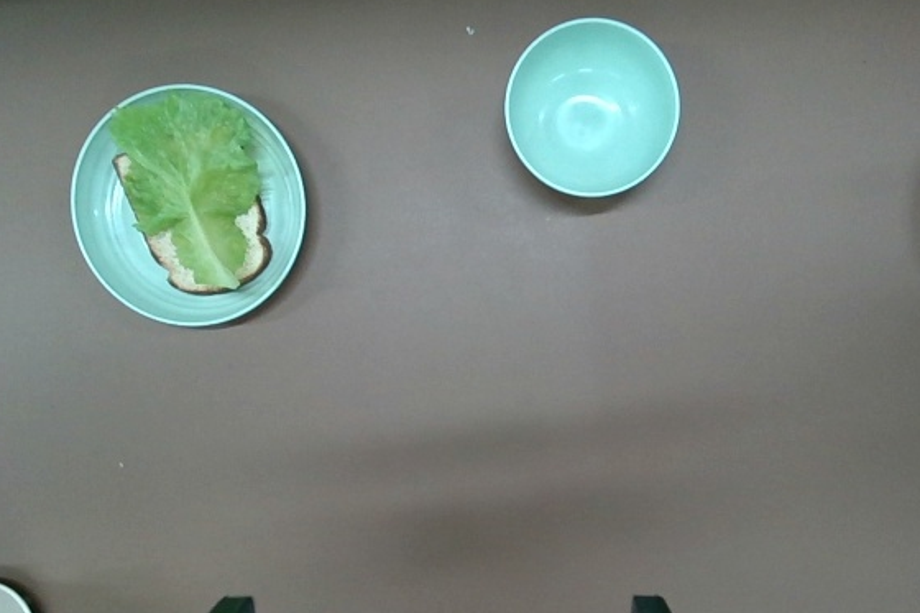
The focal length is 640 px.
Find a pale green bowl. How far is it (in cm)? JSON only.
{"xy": [590, 96], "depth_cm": 52.6}
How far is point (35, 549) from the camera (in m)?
0.591
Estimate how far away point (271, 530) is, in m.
0.582
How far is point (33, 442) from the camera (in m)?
0.581
